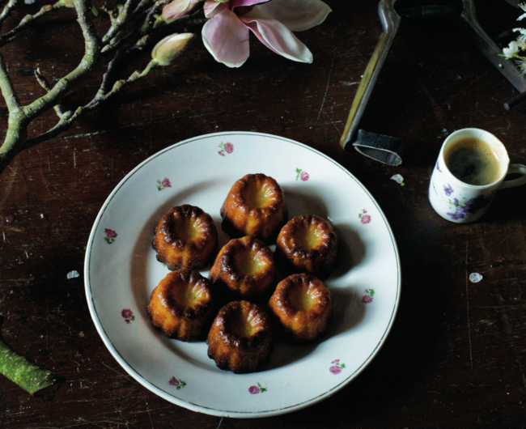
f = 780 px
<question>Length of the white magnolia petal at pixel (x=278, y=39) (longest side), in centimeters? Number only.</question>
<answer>7.0</answer>
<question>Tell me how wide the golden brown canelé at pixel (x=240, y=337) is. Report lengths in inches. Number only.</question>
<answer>2.2</answer>
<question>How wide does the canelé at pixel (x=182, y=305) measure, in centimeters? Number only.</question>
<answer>5.2</answer>
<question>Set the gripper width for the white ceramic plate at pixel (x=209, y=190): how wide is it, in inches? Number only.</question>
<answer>10.3</answer>
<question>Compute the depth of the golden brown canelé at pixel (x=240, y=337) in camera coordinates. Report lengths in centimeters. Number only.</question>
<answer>60.3</answer>
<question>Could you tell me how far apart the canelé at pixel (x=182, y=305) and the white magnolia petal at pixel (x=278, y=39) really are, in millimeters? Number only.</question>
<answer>235</answer>
